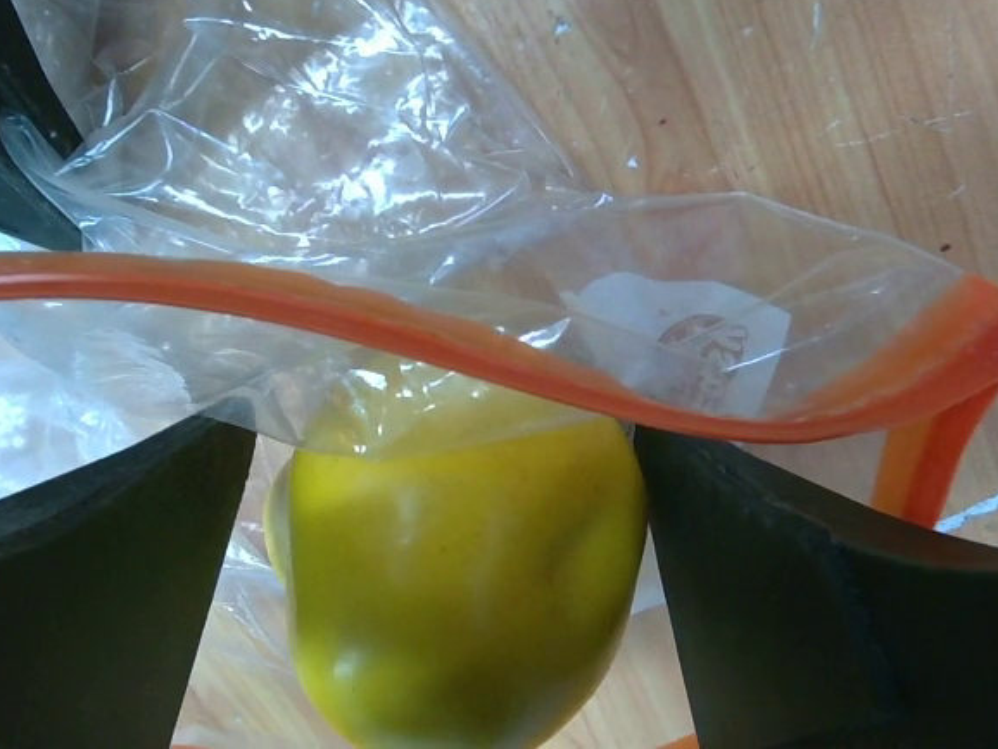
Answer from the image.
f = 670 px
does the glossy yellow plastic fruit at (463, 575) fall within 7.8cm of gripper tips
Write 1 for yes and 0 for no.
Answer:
1
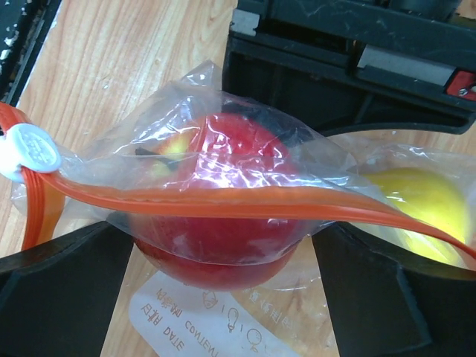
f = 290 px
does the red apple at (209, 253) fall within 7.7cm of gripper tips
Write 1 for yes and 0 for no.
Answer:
1
